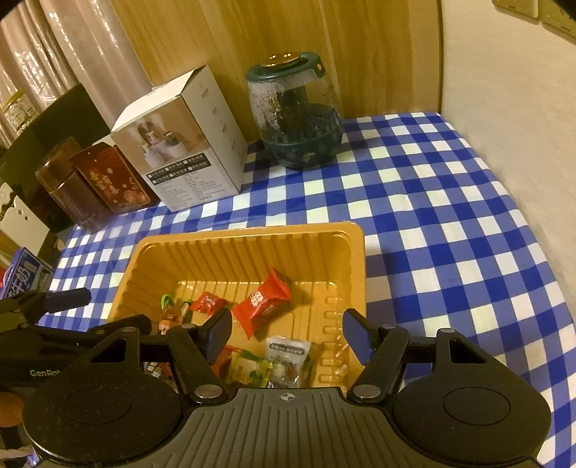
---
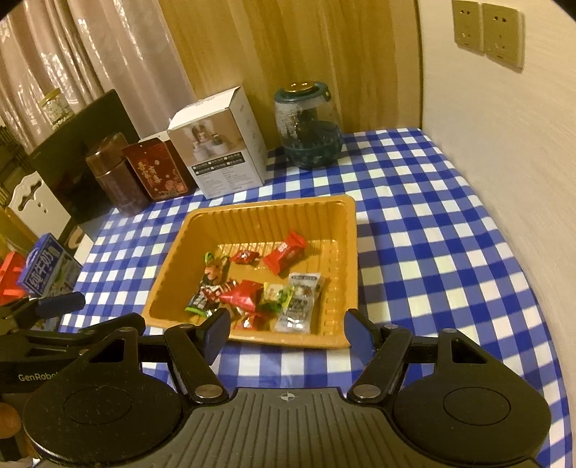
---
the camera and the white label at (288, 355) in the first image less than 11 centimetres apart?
nope
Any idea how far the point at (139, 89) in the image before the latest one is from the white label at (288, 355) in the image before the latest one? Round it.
It comes to 146 centimetres.
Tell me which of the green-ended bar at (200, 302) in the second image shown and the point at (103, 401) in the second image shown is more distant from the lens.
I think the green-ended bar at (200, 302) in the second image shown.
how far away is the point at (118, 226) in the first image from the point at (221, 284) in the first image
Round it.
My estimate is 30 centimetres.
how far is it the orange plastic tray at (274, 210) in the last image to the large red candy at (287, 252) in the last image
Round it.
Just about 7 centimetres.
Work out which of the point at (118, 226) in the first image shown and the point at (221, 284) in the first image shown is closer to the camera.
Going with the point at (221, 284) in the first image shown.
